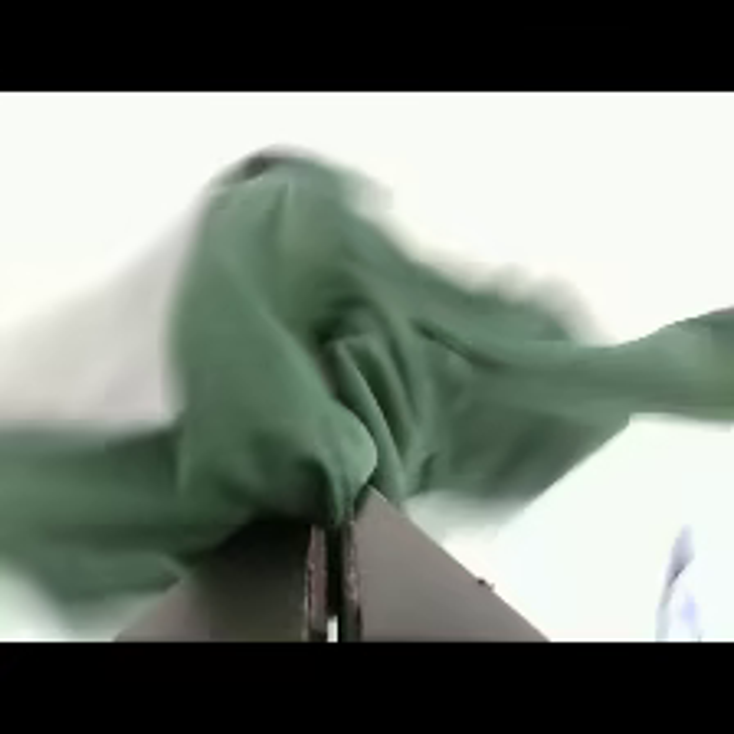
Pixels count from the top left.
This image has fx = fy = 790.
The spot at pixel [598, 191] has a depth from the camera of 56 centimetres.
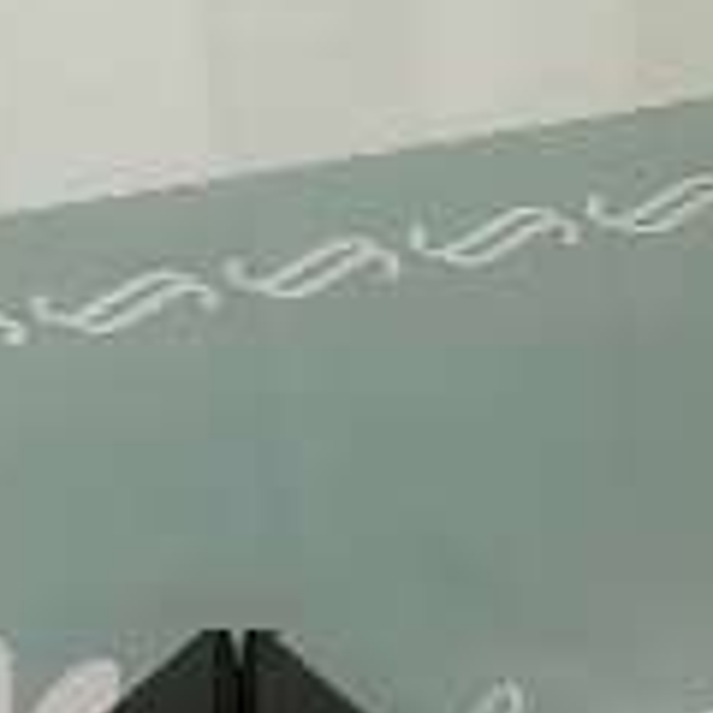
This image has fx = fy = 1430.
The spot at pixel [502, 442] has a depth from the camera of 28 centimetres.
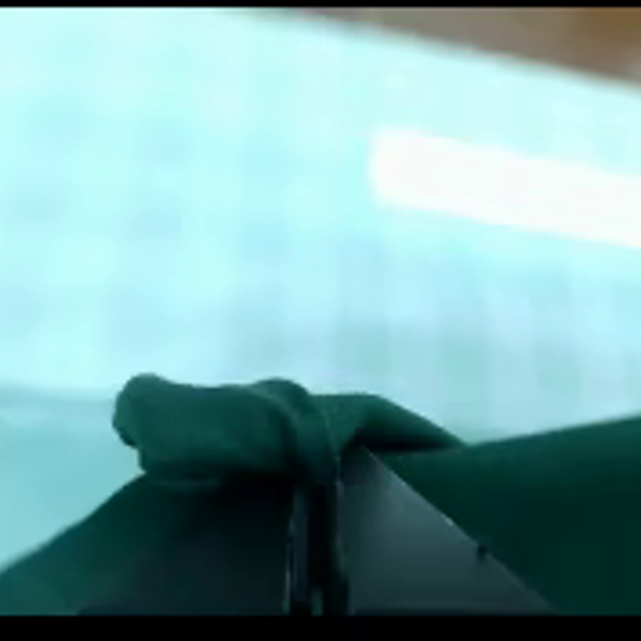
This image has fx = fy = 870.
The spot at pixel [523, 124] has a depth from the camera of 73 centimetres.
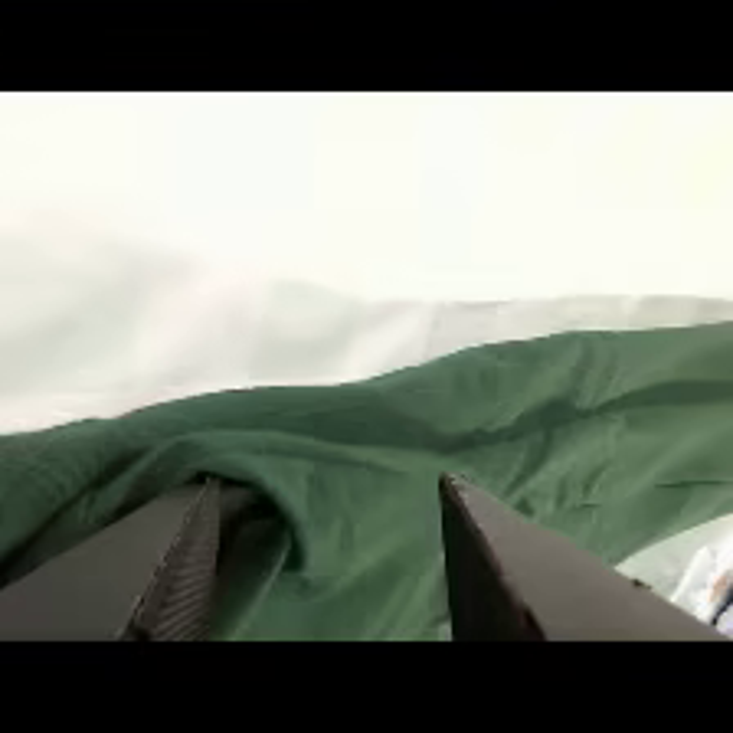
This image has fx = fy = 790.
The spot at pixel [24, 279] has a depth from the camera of 18 centimetres.
